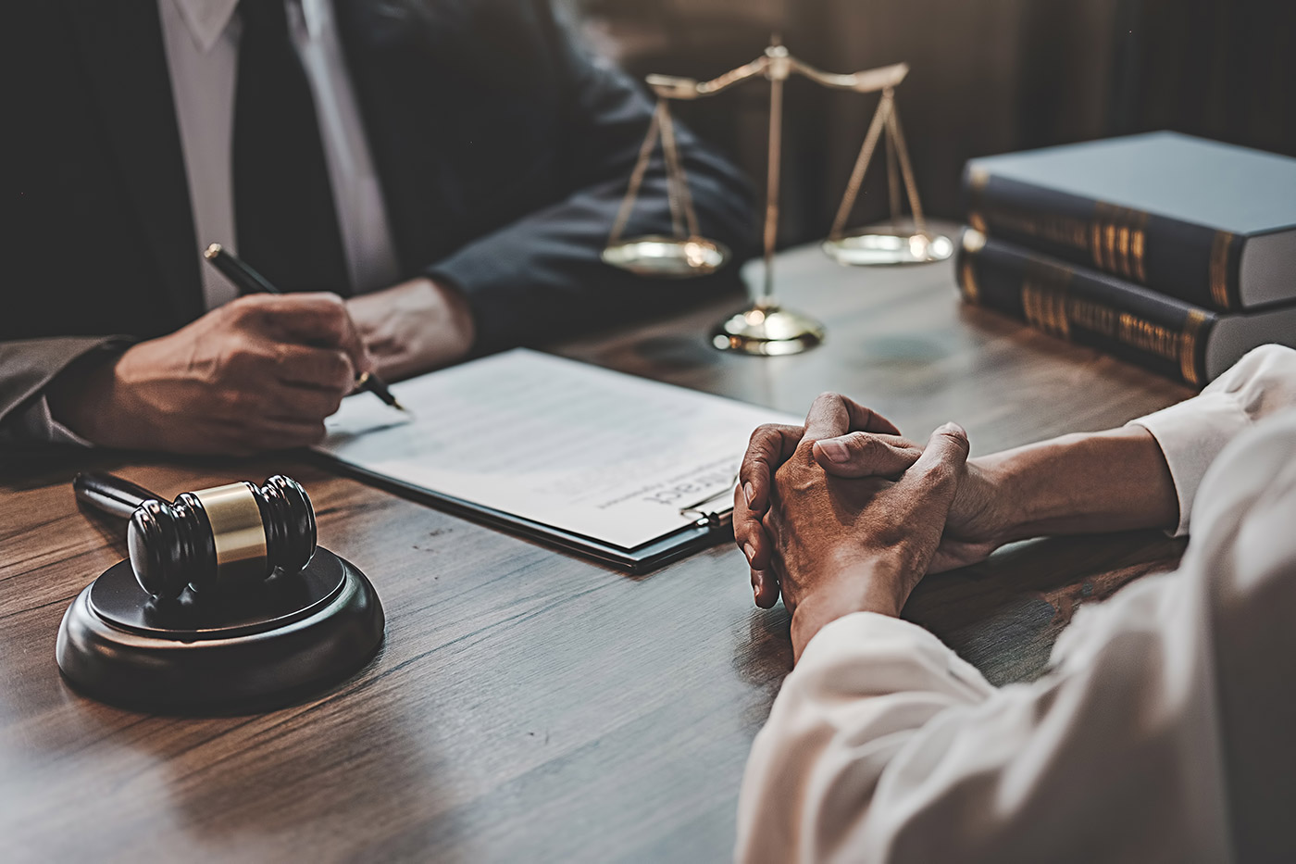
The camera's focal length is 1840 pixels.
Input: From the camera's point of view, how much farther is the clipboard near (557, 455) than the round sounding block near (219, 641)?
Output: 19.7 cm
Input: From the camera's point of view, how much farther is the spot at pixel (360, 17) than the spot at pixel (1033, 469)?
Output: 38.6 cm
Input: From the camera's point of view, how much farther is the black pen near (265, 287) than the spot at pixel (300, 556)?
Output: 22.1 cm
Input: Where along the depth axis is the spot at pixel (743, 603), counting from the camera?
Output: 76.4 cm
